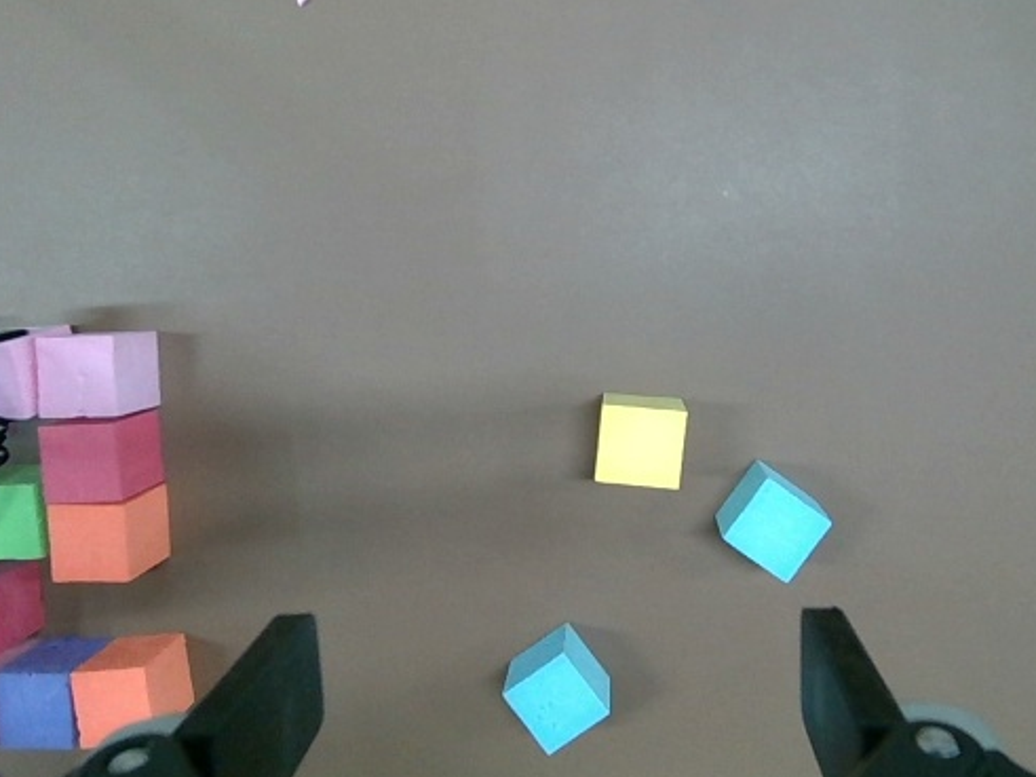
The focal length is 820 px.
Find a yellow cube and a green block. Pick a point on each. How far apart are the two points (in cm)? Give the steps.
Yellow cube: pixel (642, 429), depth ≈ 60.3 cm
Green block: pixel (9, 528), depth ≈ 61.0 cm
Gap across the image ≈ 48.3 cm
Depth gap = 61.0 − 60.3 = 0.7 cm
Total distance = √(gap across the image² + depth gap²) = √(48.3² + 0.7²) = 48.3 cm
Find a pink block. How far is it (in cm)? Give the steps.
Location: (93, 372)
Opposite edges: (95, 333), (99, 416)
Span in the image = √((99 − 95)² + (416 − 333)²) = 83 px
Actual span ≈ 6.1 cm
Distance = focal length × actual span / span in the image = 820 × 6.1 / 83 = 60.3 cm
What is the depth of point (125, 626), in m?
0.683
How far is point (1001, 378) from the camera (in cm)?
65.7
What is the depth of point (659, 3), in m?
0.639
